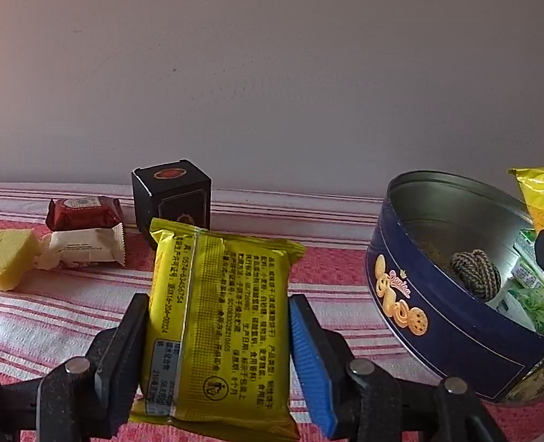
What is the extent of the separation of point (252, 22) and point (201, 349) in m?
0.33

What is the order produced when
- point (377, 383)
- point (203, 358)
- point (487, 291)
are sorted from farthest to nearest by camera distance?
point (487, 291) → point (203, 358) → point (377, 383)

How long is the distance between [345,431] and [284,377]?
34 millimetres

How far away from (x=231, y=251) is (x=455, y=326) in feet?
0.51

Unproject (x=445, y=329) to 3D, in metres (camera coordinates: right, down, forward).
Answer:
(0.114, 0.068, 0.186)

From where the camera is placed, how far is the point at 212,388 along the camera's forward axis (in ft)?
0.29

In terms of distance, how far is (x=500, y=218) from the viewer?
34.7 centimetres

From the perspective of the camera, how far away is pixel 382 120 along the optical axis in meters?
0.38

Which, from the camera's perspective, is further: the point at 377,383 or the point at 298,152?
the point at 298,152

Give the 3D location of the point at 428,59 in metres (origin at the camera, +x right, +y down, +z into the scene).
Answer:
(0.200, -0.193, 0.341)

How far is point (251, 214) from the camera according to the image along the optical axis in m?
0.35

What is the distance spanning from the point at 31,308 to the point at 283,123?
1.032 feet

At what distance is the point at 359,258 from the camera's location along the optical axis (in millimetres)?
308

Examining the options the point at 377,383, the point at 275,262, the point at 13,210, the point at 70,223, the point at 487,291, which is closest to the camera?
the point at 377,383

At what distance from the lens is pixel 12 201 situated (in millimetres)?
304

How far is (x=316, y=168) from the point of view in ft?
1.33

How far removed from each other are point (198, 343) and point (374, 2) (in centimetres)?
37.6

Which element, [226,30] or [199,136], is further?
[199,136]

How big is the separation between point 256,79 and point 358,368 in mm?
326

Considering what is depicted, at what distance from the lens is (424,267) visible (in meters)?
0.20

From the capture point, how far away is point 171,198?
10.00 inches

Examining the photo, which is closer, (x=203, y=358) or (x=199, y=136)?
(x=203, y=358)

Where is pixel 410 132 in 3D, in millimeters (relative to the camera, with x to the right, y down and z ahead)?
(181, -110, 391)
